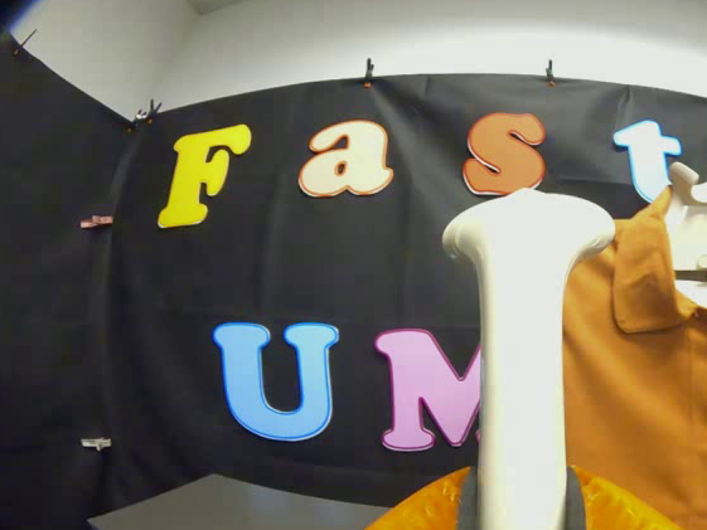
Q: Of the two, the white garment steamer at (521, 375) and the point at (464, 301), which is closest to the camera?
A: The white garment steamer at (521, 375).
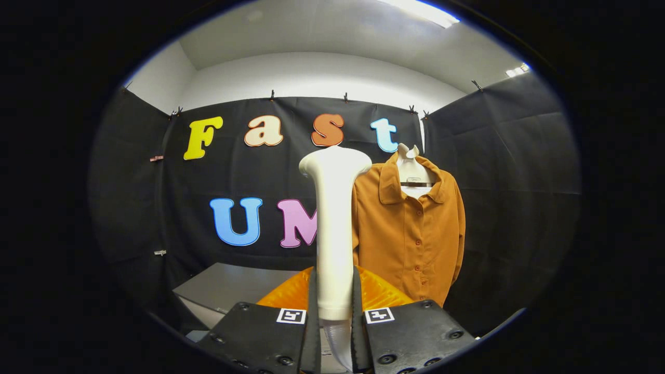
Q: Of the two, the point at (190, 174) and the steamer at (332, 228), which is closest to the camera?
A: The steamer at (332, 228).
